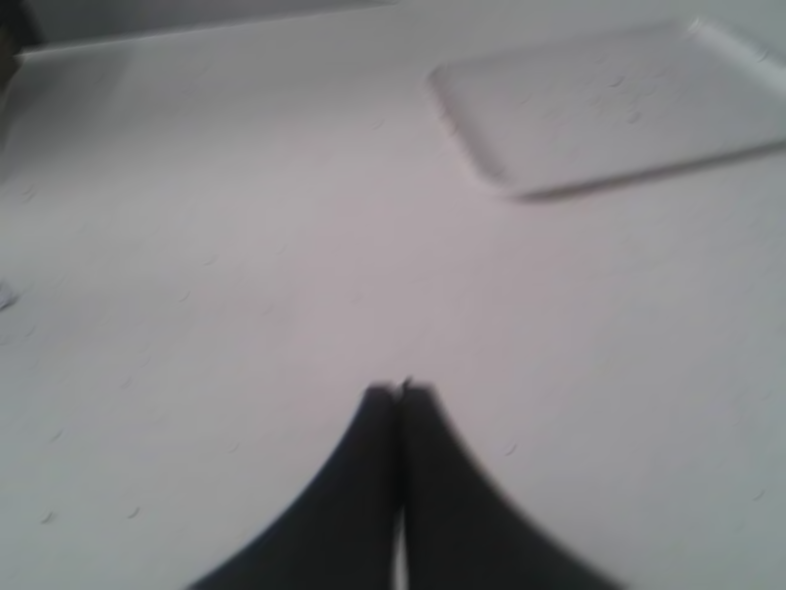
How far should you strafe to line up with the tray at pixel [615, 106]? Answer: 0.165m right.
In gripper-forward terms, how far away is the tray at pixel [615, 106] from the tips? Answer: 0.366m.
